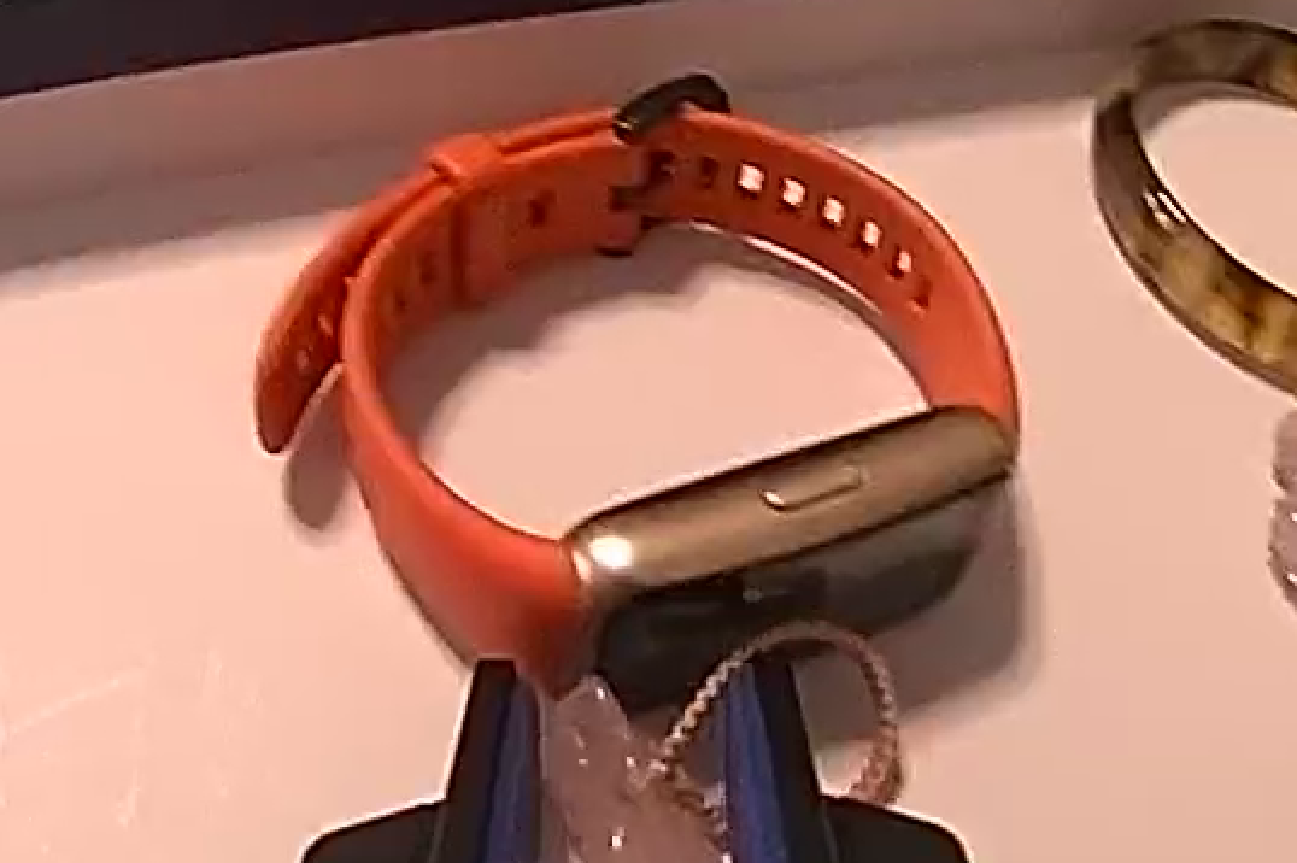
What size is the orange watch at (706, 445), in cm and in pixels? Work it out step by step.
Actual span ≈ 6.5 cm
Edges: (427, 155), (880, 626)
Apparent span = √((880 - 427)² + (626 - 155)²) = 653 px
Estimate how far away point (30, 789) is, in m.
0.122
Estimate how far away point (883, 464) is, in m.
0.126
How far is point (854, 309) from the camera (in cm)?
17.0
